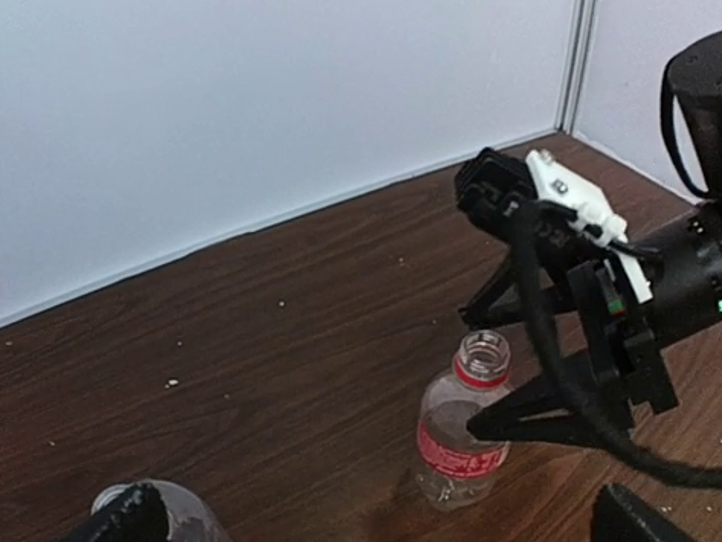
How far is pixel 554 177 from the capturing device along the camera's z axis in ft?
0.632

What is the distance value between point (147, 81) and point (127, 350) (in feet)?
0.901

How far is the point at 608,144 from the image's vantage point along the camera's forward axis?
32.50 inches

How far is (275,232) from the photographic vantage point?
614mm

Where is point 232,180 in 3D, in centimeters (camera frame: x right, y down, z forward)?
(-15.4, -10.7, 59.7)

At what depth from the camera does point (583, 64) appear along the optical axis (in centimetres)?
80.9

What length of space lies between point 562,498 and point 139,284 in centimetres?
47.4

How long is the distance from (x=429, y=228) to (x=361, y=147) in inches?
5.98

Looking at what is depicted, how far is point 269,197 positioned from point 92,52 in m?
0.284

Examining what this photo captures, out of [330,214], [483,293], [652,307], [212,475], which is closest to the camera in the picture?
[652,307]

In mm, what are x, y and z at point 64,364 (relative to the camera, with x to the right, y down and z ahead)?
(-296, 95, 450)

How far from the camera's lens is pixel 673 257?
203 millimetres

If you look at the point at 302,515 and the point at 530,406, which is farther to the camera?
the point at 302,515

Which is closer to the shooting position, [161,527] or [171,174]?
[161,527]

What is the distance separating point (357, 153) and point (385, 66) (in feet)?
0.402

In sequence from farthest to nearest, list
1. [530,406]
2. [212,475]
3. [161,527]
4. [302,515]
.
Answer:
[212,475] → [302,515] → [530,406] → [161,527]

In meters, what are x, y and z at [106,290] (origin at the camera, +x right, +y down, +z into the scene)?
(-0.289, 0.024, 0.535)

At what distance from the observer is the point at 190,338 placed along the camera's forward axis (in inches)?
19.00

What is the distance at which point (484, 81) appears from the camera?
73.0 centimetres

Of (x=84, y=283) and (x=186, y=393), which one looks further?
(x=84, y=283)

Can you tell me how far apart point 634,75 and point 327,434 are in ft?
2.444

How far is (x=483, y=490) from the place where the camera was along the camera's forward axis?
1.076 feet

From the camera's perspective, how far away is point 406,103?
0.674 meters
